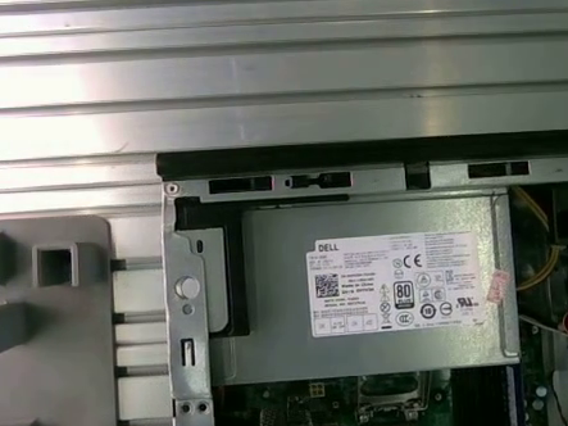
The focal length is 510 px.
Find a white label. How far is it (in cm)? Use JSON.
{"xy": [386, 282], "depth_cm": 22.5}
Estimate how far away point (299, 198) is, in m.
0.218
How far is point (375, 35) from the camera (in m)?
0.391
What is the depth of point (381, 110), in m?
0.389
